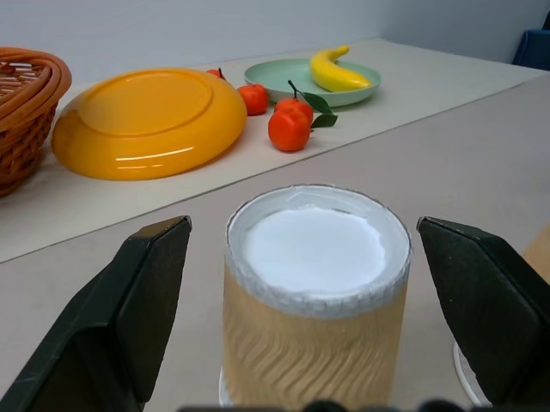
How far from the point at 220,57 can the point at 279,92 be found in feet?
0.98

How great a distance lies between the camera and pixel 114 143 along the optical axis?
0.947ft

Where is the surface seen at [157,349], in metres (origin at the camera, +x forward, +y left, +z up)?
(0.074, 0.026, -0.031)

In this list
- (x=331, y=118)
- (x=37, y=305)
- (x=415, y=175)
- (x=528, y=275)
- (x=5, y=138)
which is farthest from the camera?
(x=331, y=118)

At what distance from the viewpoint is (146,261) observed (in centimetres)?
7.0

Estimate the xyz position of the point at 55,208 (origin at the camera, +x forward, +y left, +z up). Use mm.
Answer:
(252, 165, 1)

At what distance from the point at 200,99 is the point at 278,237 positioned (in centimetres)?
27.0

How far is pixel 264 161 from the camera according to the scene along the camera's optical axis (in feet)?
1.02

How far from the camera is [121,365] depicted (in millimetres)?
61

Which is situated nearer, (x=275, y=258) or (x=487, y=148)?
(x=275, y=258)

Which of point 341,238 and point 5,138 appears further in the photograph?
point 5,138

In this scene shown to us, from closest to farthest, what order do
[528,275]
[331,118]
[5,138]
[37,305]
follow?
1. [528,275]
2. [37,305]
3. [5,138]
4. [331,118]

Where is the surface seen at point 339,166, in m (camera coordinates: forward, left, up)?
(0.305, -0.059, 0.038)

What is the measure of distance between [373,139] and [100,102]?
280 mm

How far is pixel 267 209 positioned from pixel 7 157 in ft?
0.76

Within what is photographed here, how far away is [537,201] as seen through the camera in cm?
25.6

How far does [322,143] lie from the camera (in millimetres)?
343

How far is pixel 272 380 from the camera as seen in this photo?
0.10m

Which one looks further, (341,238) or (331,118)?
(331,118)

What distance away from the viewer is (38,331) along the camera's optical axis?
165 millimetres

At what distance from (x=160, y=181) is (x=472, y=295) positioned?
10.00 inches

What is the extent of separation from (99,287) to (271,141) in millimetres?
280

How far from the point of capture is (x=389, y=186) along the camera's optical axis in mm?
276
